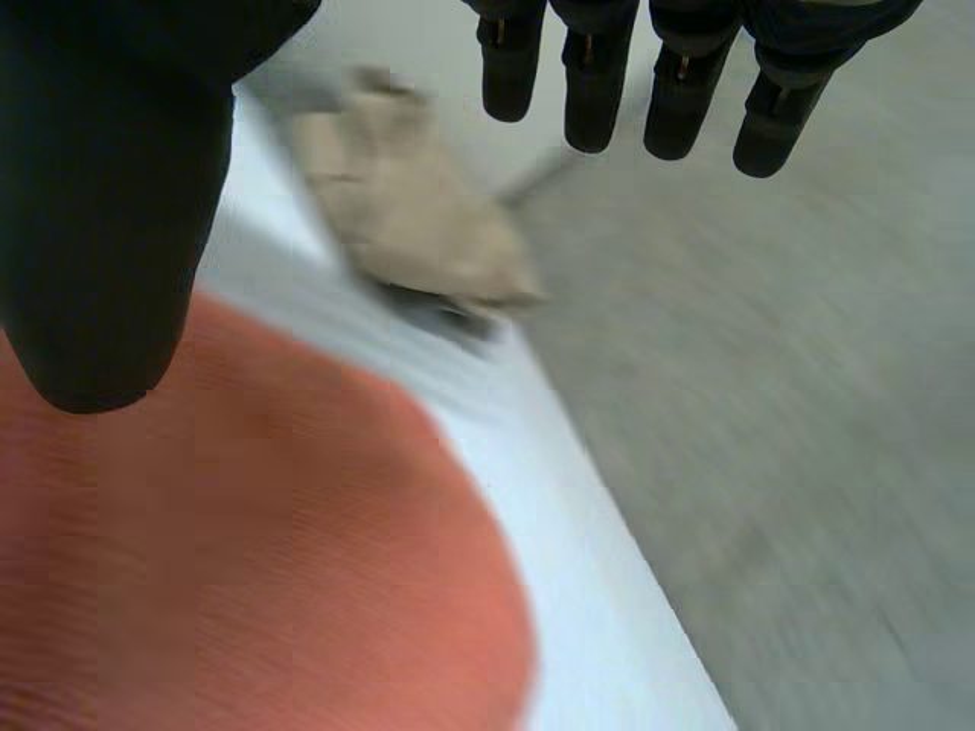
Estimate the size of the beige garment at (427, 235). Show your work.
True size ≈ 21.7 cm
Edges: (343, 111), (480, 312)
Apparent size = √((480 - 343)² + (312 - 111)²) = 243 px
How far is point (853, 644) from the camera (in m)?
0.538
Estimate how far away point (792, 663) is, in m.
0.558
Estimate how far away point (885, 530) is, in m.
0.553
